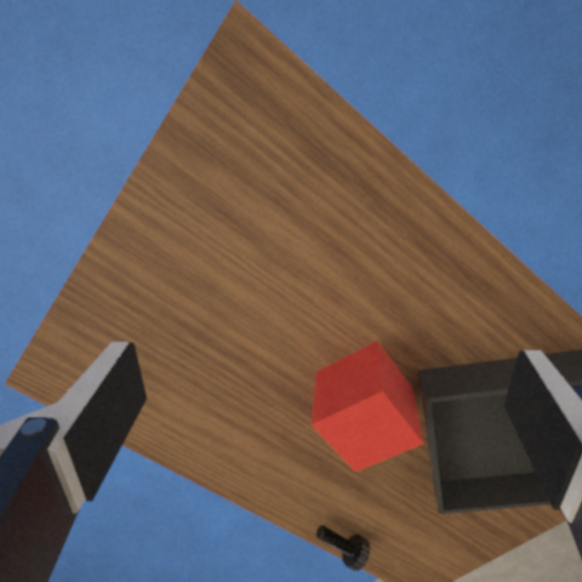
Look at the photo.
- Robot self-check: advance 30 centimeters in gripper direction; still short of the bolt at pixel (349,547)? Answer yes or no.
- No.
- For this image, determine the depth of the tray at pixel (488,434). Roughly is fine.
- About 35 centimeters.
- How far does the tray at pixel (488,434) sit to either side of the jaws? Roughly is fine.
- 13 centimeters right, more or less.
